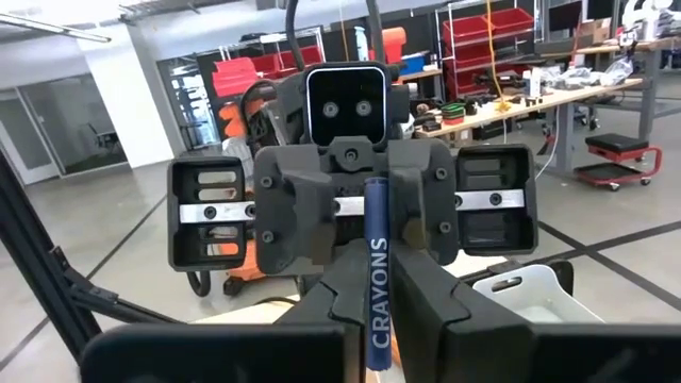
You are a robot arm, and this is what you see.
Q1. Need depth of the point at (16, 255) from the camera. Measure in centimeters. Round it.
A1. 44 centimeters

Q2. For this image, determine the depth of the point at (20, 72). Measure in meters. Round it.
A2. 4.85 meters

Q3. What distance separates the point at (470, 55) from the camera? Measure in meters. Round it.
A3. 3.77 meters

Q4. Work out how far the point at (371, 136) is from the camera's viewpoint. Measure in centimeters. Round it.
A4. 20 centimeters

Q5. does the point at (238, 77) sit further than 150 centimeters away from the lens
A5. yes

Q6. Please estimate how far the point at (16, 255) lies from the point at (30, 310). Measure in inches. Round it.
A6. 115 inches

